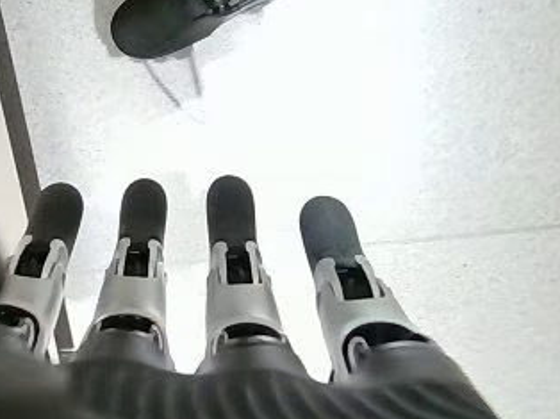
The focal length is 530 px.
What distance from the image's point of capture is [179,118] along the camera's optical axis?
526 mm

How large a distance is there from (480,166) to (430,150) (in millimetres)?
50

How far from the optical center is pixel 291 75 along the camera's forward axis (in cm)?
53.2

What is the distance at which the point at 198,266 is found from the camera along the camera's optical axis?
563 mm

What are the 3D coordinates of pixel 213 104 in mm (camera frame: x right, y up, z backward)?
(-65, 105, -527)

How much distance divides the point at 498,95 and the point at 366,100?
118mm

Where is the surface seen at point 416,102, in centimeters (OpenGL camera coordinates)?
(12.4, 10.2, -55.5)

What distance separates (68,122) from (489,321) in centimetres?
47.8

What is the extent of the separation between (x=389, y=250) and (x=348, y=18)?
9.10 inches

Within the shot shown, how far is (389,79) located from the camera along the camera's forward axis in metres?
0.547

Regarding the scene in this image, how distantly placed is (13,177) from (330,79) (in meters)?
0.313

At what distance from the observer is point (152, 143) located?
1.730ft

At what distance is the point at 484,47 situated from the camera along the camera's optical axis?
55.1 centimetres

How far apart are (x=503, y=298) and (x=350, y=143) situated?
0.225 meters

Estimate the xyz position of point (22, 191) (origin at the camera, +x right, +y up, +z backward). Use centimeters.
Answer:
(-23.7, 1.8, -45.8)

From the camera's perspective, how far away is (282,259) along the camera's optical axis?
57.1cm

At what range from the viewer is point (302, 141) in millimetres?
546

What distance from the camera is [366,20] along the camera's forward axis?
0.532 m
